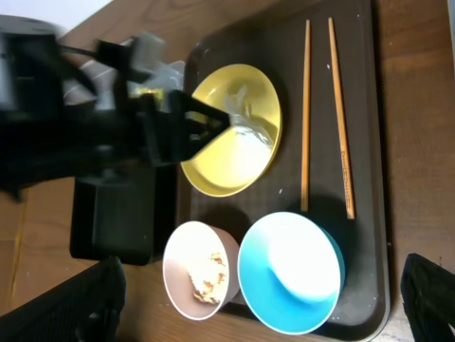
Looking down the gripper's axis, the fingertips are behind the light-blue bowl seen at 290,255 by 212 millimeters.
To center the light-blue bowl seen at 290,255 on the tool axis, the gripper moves 38 millimeters right and 167 millimeters down.
